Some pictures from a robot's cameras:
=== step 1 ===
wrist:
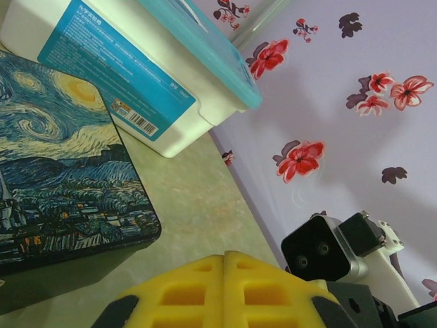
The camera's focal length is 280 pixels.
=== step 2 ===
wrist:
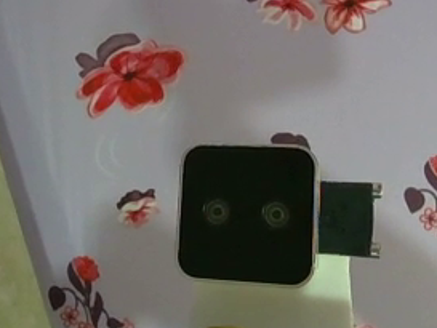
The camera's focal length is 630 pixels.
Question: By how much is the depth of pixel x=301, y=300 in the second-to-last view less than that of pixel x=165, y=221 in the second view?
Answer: 23.2 inches

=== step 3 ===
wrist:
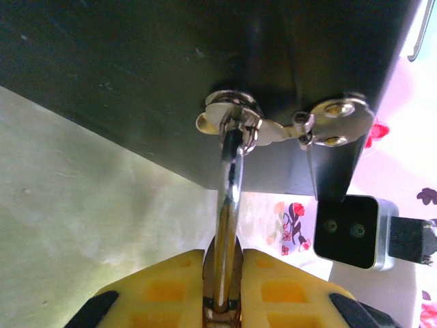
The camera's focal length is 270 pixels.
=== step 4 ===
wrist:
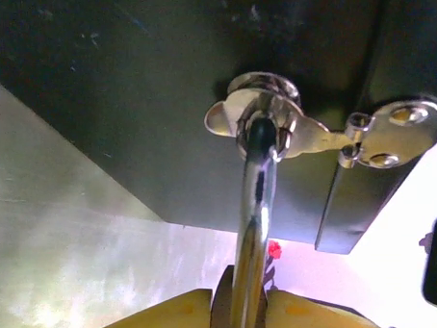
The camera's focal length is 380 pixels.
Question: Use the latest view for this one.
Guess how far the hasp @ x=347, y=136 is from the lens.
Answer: approximately 2.6 inches

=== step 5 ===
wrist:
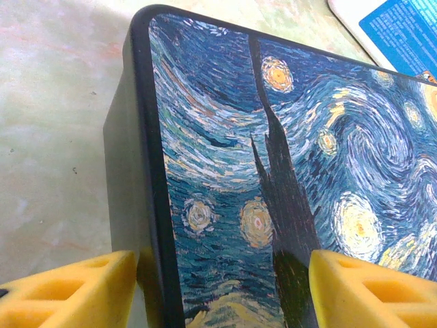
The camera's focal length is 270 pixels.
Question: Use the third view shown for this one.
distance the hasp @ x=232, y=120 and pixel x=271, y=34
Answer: approximately 0.9 inches

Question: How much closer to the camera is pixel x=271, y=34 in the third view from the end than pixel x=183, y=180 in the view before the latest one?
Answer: 3.0 inches

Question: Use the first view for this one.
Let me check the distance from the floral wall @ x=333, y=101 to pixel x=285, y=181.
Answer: approximately 8.0 inches

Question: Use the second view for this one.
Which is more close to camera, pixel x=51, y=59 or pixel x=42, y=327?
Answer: pixel x=42, y=327

